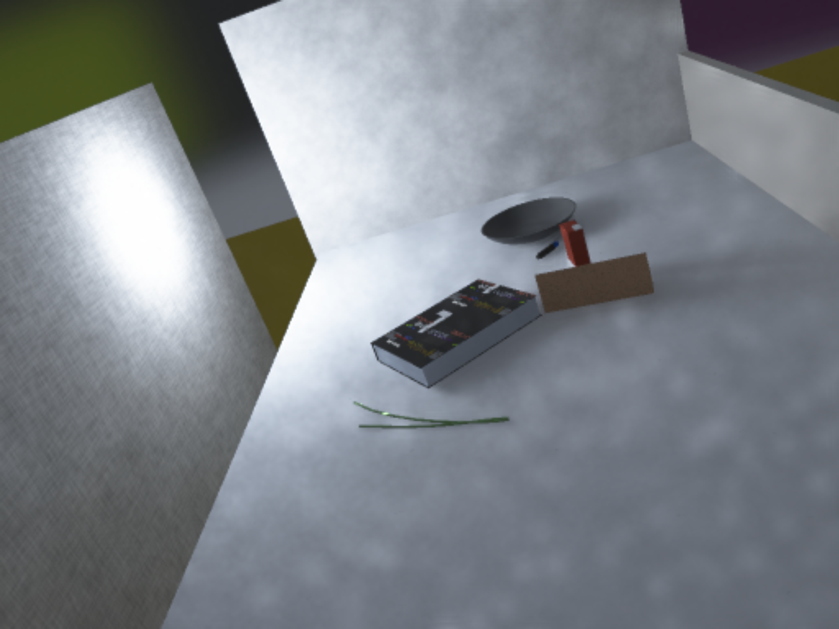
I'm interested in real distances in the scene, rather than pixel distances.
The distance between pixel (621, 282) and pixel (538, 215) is 16.0 in.
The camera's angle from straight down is 66 degrees.
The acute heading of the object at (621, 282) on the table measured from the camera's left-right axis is 13 degrees.
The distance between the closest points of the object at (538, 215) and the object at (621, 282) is 7.7 in.
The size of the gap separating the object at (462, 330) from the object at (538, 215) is 5.8 in.
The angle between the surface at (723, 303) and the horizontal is 0 degrees.
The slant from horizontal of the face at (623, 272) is 90 degrees.
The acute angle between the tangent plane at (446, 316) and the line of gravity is 90 degrees.
